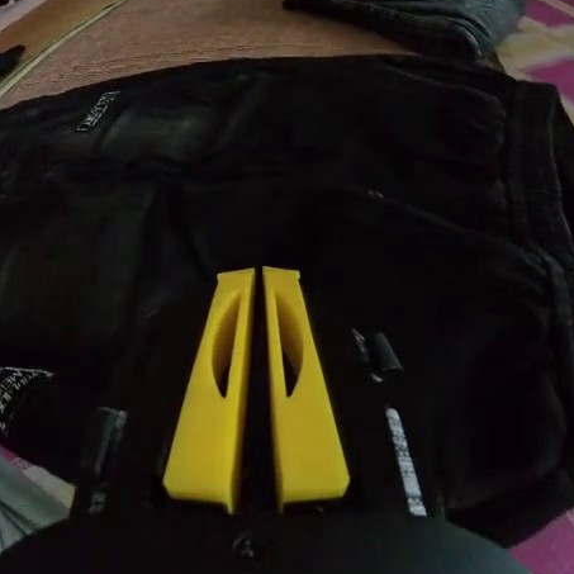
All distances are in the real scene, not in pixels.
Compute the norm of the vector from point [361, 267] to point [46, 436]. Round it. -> 10in
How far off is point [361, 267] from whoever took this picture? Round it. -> 9in
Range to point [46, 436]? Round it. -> 9in
